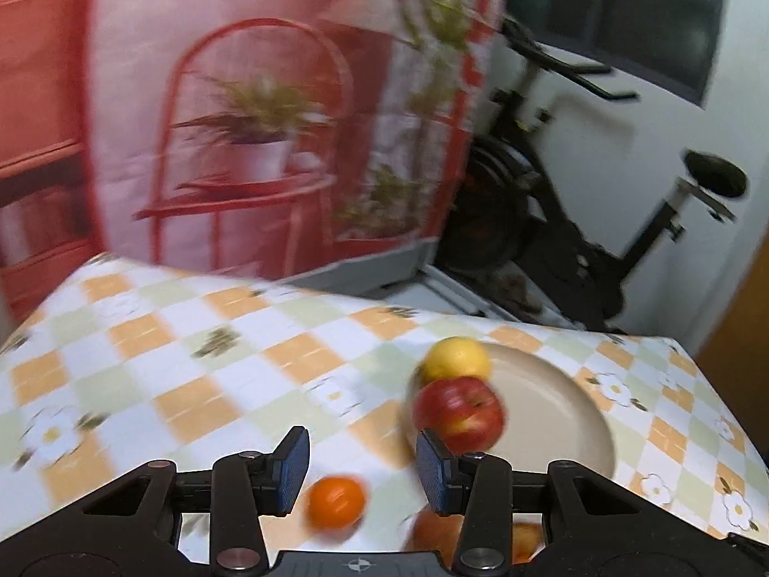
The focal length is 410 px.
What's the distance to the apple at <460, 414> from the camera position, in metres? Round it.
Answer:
Approx. 0.27 metres
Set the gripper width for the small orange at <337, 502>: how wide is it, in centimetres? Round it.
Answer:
Approx. 4 centimetres
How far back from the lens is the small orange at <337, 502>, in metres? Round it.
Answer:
Approx. 0.24 metres
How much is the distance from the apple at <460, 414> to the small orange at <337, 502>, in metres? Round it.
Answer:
Approx. 0.10 metres
